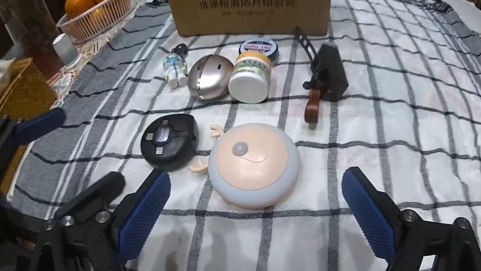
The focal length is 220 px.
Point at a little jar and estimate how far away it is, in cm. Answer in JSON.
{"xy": [249, 85], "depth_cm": 20.6}
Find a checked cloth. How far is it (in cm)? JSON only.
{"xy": [431, 117], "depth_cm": 18.8}
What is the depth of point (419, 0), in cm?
40.9
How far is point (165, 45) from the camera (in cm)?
30.4
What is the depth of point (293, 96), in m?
0.227
